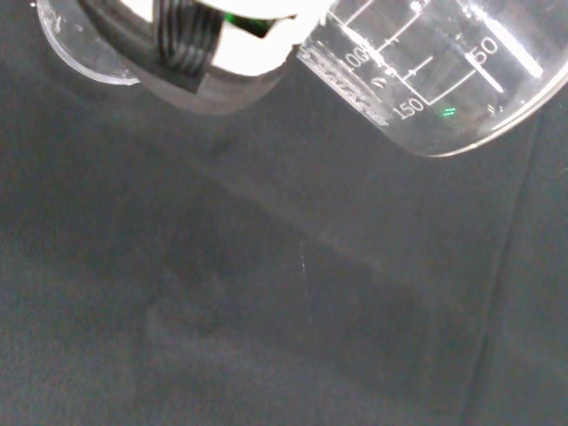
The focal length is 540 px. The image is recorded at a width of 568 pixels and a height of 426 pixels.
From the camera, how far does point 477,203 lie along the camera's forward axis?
0.38 m

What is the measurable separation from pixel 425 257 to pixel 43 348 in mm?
226

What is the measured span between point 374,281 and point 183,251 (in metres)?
0.12

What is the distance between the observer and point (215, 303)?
270mm

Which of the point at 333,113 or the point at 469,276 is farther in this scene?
the point at 469,276

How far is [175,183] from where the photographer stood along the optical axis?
0.862 ft

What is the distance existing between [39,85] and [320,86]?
0.15m

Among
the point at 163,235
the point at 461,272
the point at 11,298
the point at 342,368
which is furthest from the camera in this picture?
the point at 461,272

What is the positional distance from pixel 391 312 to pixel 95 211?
183 millimetres

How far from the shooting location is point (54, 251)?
0.23m

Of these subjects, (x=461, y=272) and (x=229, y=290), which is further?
(x=461, y=272)

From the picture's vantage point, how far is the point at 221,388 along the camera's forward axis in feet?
0.88

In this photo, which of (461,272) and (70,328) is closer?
(70,328)

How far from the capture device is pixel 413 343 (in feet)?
1.11

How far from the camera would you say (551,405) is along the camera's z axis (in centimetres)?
40.7

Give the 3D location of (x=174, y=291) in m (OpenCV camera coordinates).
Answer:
(-0.054, 0.037, 0.260)

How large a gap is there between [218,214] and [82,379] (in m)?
0.10

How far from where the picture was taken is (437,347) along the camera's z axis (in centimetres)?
34.9

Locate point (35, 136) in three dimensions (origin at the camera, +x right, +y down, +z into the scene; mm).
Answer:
(-106, -33, 231)

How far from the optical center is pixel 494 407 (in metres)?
0.37

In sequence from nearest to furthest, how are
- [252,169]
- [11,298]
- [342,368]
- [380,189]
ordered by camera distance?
[11,298]
[252,169]
[342,368]
[380,189]

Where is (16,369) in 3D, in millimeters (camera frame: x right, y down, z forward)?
(-110, 64, 223)

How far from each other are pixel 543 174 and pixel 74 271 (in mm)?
344
